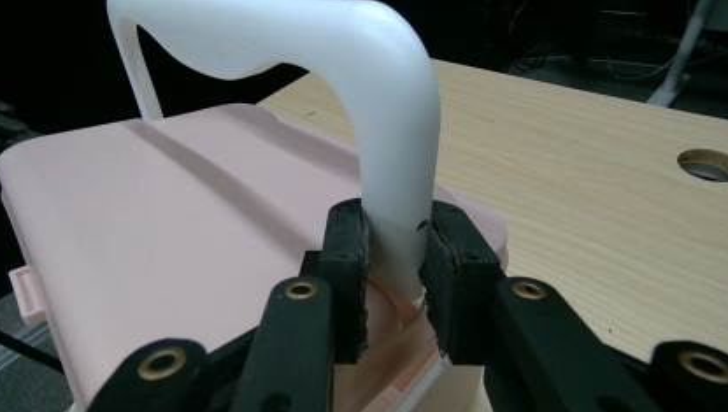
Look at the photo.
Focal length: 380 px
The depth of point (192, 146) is 19.0 cm.
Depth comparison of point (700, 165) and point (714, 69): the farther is point (714, 69).
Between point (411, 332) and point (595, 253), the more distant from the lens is point (595, 253).
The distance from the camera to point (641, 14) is 171.3 cm.
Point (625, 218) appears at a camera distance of 33.6 cm.
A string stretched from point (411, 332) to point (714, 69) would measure 211.3 cm.
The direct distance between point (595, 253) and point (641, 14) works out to 196.9 cm.
